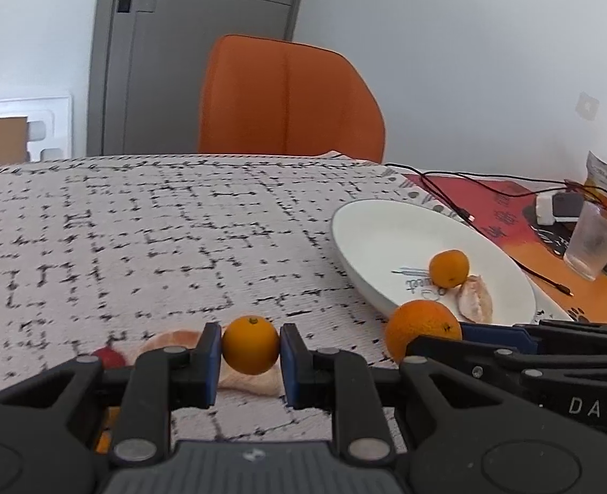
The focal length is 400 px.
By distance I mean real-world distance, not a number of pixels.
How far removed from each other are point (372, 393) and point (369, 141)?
88.0 centimetres

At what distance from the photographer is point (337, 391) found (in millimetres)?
83

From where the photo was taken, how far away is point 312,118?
0.876 metres

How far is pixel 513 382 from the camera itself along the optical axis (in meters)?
0.131

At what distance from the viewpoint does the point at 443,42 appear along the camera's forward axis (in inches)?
40.75

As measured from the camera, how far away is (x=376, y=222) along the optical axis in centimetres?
39.7

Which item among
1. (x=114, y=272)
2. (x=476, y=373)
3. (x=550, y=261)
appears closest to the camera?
(x=476, y=373)

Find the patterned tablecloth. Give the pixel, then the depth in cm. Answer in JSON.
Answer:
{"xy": [95, 255], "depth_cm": 28.0}

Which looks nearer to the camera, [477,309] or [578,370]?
[578,370]

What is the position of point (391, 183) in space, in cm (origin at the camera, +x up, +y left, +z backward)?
(9.1, -12.8, -56.3)

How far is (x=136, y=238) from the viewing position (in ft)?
1.020

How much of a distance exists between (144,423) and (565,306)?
1.667 ft

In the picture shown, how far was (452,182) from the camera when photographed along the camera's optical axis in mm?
708

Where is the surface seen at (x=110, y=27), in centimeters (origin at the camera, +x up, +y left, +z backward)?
(86.0, 72.8, -124.6)

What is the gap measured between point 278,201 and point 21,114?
1408 mm

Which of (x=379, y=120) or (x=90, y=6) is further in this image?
(x=90, y=6)

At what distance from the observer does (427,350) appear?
6.78 inches

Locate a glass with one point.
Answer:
(592, 242)

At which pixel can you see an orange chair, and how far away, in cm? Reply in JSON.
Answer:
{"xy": [288, 94], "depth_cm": 83.8}

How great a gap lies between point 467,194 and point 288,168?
350 millimetres
